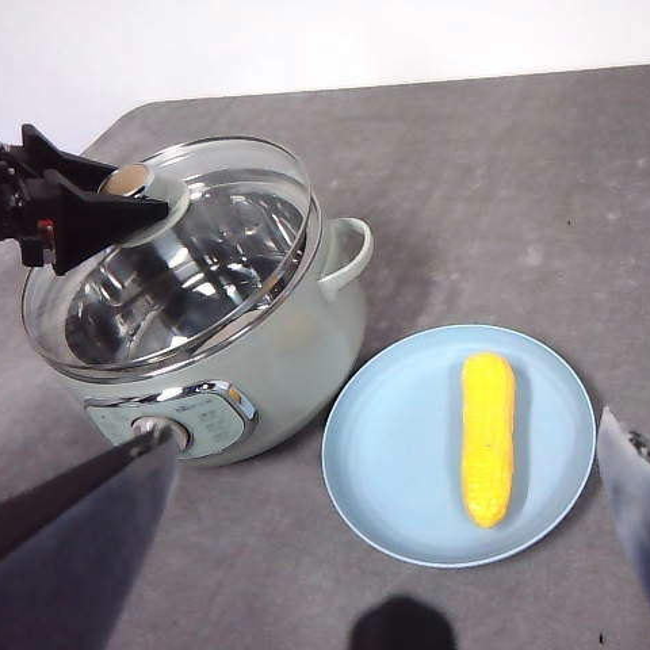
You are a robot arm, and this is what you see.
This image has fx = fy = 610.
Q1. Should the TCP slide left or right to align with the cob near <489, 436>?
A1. From what I can see, right.

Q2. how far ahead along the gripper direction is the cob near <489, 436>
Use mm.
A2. Approx. 243 mm.

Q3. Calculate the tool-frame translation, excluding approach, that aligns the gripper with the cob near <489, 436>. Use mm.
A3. The gripper should go 67 mm right and 150 mm down.

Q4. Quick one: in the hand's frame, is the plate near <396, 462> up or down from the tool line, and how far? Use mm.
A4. It's 190 mm down.

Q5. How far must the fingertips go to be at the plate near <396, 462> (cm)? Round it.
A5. About 33 cm from the plate near <396, 462>.

